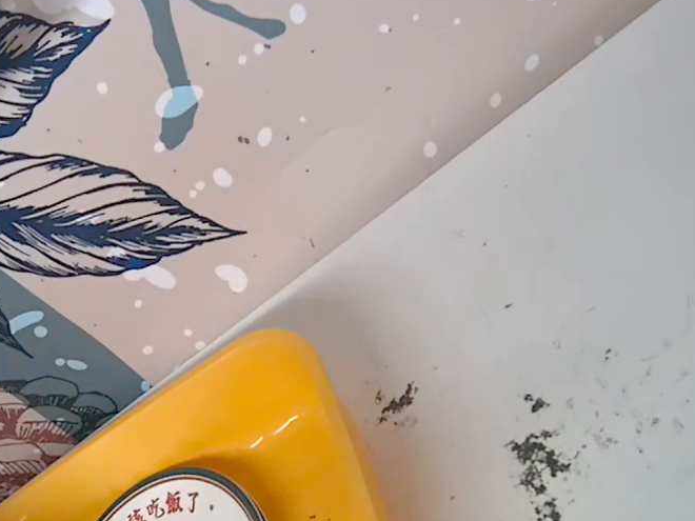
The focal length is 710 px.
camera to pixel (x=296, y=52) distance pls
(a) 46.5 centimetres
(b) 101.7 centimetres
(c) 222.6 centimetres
(a)
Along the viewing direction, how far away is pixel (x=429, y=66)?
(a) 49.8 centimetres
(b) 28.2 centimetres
(a)
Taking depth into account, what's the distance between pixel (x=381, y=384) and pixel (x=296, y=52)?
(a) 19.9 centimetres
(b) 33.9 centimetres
(a)
